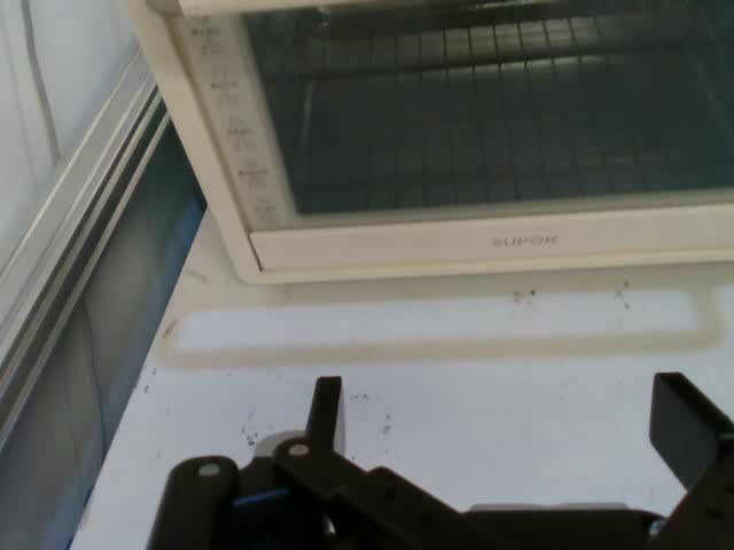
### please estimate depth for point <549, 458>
Looks like 414mm.

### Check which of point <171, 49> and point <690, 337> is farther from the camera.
Probably point <690, 337>.

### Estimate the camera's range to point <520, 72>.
I'd estimate 394mm.

